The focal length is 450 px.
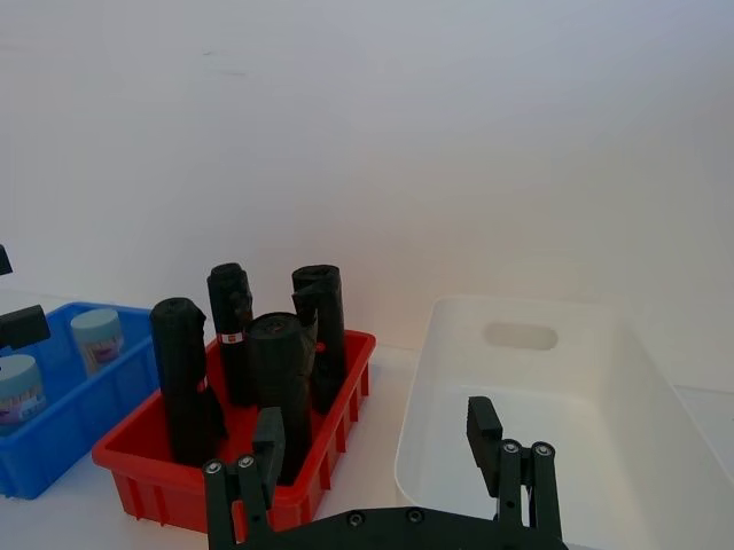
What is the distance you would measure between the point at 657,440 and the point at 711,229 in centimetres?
24.9

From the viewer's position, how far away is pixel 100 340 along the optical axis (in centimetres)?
51.9

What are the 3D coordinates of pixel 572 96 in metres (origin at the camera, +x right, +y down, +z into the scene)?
(0.213, -0.184, 0.460)

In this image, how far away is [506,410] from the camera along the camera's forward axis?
493 millimetres

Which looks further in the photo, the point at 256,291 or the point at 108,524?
the point at 256,291

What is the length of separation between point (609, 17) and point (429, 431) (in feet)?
1.45

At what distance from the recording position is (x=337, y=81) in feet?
1.71

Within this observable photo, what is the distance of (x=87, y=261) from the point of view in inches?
28.67

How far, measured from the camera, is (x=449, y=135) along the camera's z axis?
0.51 m

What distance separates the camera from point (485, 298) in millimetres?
503

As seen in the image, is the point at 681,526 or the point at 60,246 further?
the point at 60,246

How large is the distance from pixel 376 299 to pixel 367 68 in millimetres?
287

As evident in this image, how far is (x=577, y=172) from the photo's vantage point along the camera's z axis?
48.4cm

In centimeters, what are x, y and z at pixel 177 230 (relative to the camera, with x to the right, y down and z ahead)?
(-27.4, -6.5, 65.7)

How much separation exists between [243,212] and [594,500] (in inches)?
20.21

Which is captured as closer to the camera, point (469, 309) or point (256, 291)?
point (469, 309)

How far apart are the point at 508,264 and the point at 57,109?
65.4cm

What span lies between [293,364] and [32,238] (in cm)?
65.5

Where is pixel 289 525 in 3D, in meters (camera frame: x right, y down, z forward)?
(-0.056, 0.187, 0.335)

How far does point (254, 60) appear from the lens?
53.8 centimetres

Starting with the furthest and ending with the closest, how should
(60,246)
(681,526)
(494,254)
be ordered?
(60,246) → (494,254) → (681,526)

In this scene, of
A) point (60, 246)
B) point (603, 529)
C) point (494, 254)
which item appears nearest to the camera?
point (603, 529)

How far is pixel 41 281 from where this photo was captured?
775 millimetres
